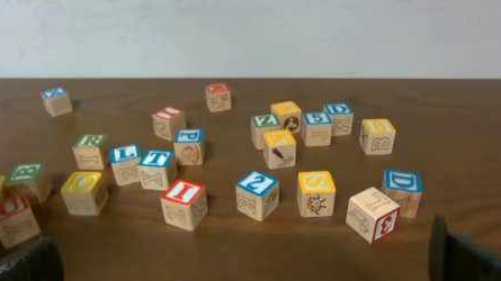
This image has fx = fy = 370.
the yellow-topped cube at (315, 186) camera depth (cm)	32.4
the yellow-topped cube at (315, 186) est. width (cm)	3.2
